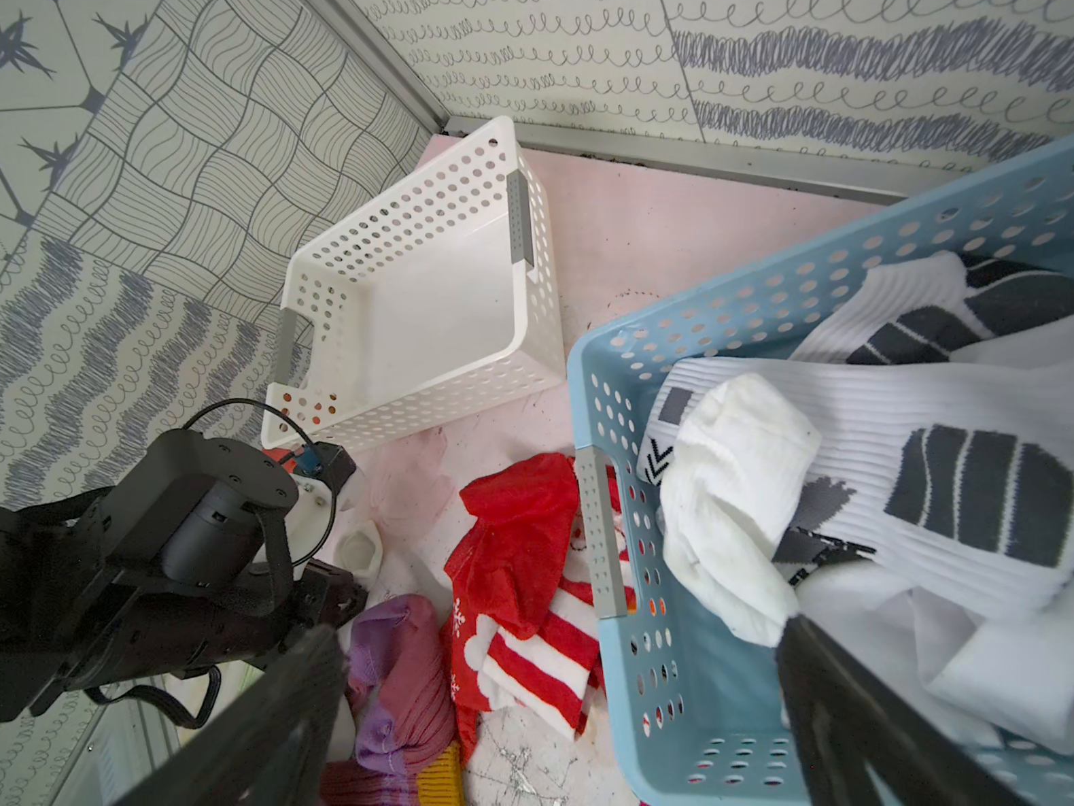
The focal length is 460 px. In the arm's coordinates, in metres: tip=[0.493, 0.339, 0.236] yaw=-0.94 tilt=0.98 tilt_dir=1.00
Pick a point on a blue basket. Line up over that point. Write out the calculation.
Blue basket: pixel (712, 705)
Where the gripper would land: (723, 626)
Offset right in the image ≈ -0.010 m
Offset up in the image ≈ -0.036 m
Image right, in the arm's axes = (cos(yaw), sin(yaw)) = (cos(-0.94), sin(-0.94)) = (0.590, -0.808)
Image up, in the arm's axes = (-sin(yaw), cos(yaw)) = (0.808, 0.590)
Move = offset right × image right + offset up × image up = -0.010 × (0.590, -0.808) + (-0.036) × (0.808, 0.590) = (-0.035, -0.013) m
Goal = tip + move = (0.493, 0.339) + (-0.035, -0.013) = (0.458, 0.326) m
Distance to move = √((-0.035)² + (-0.013)²) = 0.037 m
Lined up to begin with (within 0.02 m)? 0.037 ≥ 0.02, so no
